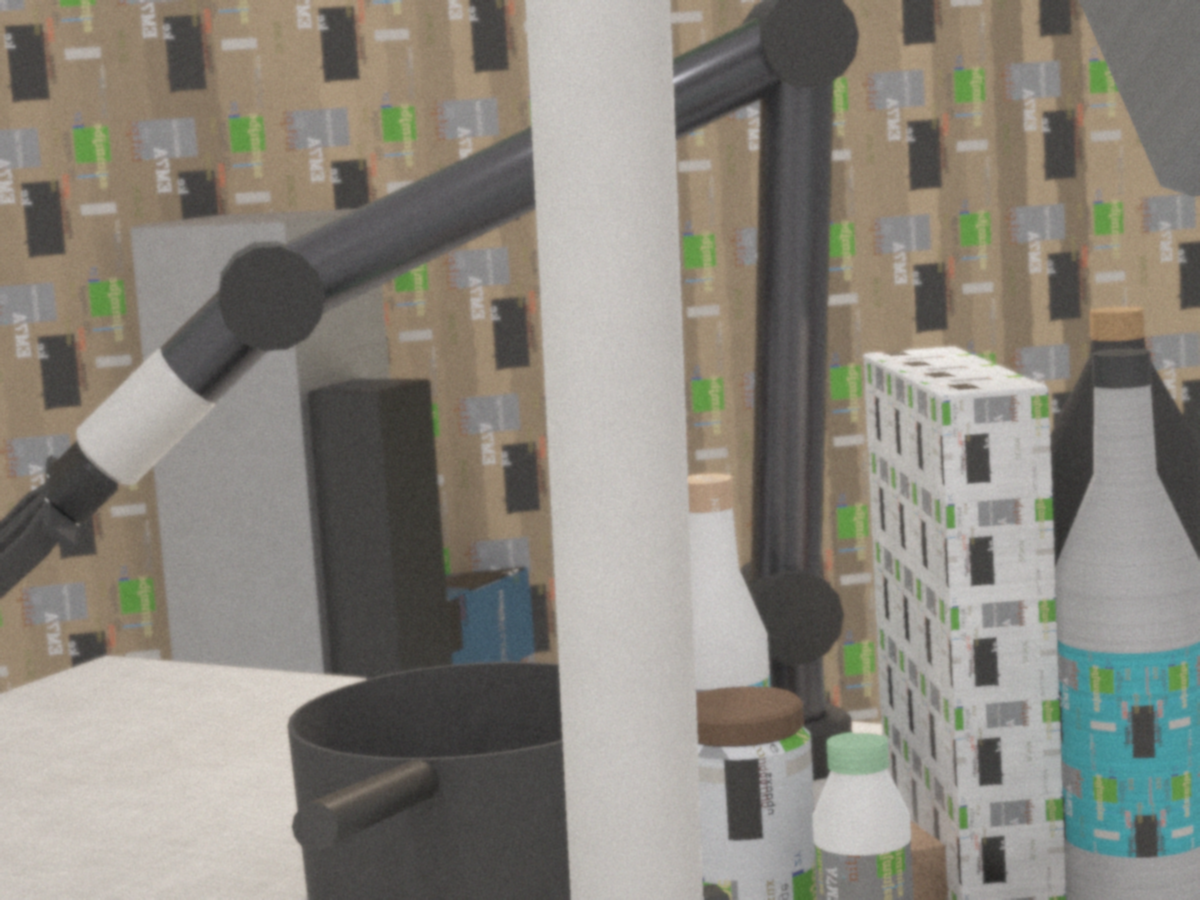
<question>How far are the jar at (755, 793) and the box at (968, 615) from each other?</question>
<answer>My estimate is 14.6 cm.</answer>
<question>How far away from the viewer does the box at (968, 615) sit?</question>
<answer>The depth is 117.3 cm.</answer>
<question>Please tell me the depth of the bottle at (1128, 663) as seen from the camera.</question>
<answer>114.7 cm.</answer>
